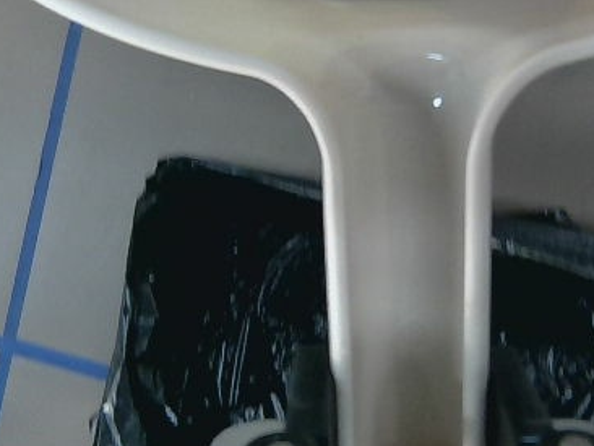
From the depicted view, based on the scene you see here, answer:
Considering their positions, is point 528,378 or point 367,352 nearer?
point 528,378

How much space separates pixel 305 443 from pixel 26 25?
469 mm

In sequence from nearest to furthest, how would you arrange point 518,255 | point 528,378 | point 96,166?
point 528,378 < point 518,255 < point 96,166

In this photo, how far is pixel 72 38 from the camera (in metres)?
0.506

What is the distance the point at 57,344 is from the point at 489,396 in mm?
398

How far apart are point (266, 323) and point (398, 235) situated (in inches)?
9.68

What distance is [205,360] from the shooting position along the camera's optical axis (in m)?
0.411

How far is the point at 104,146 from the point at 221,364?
168mm

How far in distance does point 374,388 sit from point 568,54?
0.079 meters

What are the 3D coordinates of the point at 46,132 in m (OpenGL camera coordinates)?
(-0.162, 0.059, -0.507)

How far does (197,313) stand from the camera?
417mm

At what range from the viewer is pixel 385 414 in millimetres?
162

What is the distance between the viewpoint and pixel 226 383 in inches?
15.94

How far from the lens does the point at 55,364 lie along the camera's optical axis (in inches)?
19.41

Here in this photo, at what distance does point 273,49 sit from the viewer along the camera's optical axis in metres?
0.164

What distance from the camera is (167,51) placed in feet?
0.526

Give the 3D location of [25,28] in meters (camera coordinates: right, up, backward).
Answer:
(-0.180, 0.129, -0.519)

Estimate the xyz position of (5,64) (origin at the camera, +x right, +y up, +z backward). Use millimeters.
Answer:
(-193, 106, -522)

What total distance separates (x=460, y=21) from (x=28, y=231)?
0.402m

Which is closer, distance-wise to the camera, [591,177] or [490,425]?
[490,425]

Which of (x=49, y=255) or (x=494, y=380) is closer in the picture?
(x=494, y=380)

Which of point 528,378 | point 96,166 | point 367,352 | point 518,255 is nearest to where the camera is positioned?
point 528,378

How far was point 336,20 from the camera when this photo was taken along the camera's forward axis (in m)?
0.182
